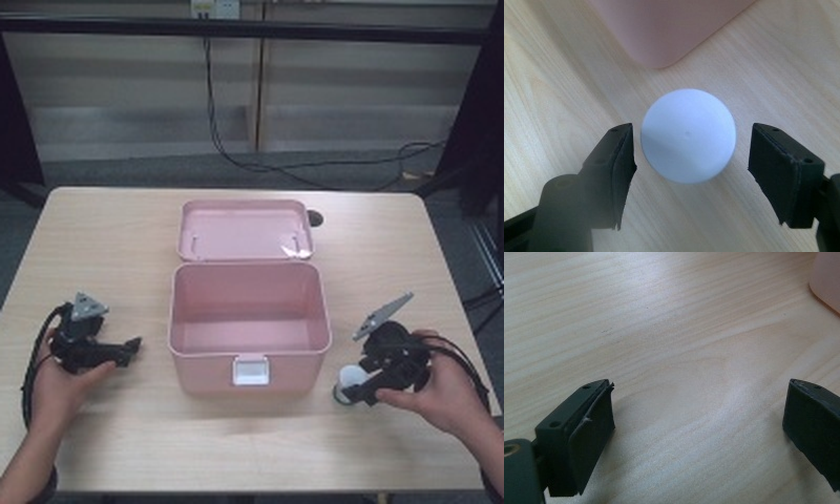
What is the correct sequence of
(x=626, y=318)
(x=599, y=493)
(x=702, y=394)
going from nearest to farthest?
(x=599, y=493)
(x=702, y=394)
(x=626, y=318)

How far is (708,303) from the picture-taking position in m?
0.14

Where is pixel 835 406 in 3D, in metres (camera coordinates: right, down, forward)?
(0.050, 0.009, 0.068)

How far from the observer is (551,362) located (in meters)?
0.12

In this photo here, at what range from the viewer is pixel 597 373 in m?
0.12

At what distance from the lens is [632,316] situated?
0.14 meters

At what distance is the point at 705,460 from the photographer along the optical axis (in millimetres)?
97

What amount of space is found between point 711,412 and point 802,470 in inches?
1.78

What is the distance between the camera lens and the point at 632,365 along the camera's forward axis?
12.0 centimetres

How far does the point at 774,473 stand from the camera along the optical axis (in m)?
0.09

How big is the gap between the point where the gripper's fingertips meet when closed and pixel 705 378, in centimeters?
0.9

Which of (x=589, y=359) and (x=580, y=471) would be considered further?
(x=589, y=359)

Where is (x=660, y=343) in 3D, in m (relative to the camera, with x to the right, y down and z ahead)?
(-0.006, -0.019, 0.127)

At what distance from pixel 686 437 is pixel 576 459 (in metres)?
0.05

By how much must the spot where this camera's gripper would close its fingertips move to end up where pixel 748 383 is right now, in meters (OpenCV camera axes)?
(0.027, -0.005, 0.001)

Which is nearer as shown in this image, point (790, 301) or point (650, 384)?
point (650, 384)

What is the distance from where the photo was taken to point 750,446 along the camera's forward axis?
100 mm

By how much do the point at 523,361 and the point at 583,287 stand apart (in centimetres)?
6.1

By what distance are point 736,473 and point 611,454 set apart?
0.176 feet

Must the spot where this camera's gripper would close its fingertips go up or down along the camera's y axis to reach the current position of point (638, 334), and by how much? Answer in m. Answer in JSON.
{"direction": "up", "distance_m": 0.032}

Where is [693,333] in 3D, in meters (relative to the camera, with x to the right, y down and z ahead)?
(0.012, -0.026, 0.130)

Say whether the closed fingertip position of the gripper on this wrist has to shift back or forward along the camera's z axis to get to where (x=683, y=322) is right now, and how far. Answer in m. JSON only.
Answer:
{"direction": "forward", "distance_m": 0.021}

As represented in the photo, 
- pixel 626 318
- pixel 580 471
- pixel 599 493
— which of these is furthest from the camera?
pixel 626 318

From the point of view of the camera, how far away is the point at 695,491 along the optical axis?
0.09 meters

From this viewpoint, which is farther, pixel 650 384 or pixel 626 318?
pixel 626 318

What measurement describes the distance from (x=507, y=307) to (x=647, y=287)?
0.284ft

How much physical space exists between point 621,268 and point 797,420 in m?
0.14
